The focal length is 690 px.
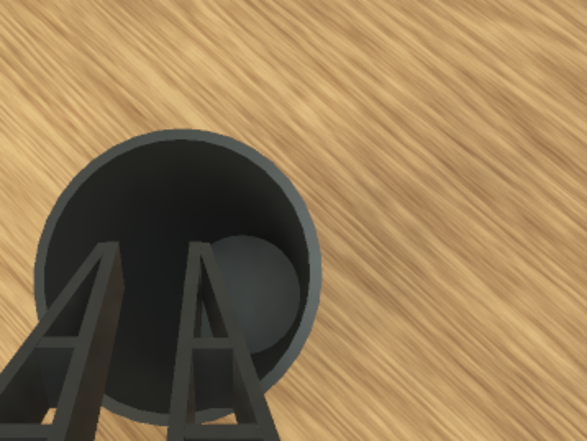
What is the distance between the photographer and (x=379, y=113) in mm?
287

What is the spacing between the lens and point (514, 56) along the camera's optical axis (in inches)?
11.22

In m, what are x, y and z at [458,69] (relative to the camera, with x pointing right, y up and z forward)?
(0.067, 0.062, 0.286)

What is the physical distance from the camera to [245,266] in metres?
0.278

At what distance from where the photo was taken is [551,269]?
270 mm

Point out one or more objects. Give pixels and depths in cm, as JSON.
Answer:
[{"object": "cup", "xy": [154, 231], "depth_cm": 23.5}]

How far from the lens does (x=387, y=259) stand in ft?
0.908

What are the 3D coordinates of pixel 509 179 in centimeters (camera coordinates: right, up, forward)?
(8.4, 1.6, 27.7)

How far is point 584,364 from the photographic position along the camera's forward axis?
26.4 centimetres

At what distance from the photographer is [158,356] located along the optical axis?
0.734ft

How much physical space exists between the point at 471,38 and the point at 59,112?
7.07 inches

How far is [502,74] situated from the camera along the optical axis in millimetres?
284
